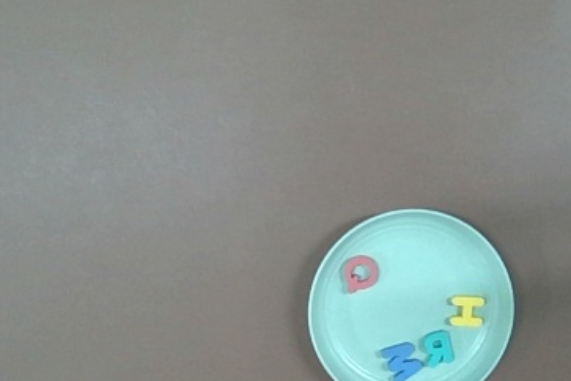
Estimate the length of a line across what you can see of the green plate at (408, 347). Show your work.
Physical size ≈ 19.8 cm
Opposite edges: (309, 310), (513, 310)
Size in pixels = 513 - 309 = 204 px
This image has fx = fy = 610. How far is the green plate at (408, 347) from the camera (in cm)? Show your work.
Depth = focal length · physical size / size in pixels = 610 · 19.8 / 204 = 59.2 cm
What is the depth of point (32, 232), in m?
0.586
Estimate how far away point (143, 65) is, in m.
0.570
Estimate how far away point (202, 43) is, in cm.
57.0
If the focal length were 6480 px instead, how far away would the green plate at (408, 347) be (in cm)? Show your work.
Depth = focal length · physical size / size in pixels = 6480 · 19.8 / 204 = 628.9 cm
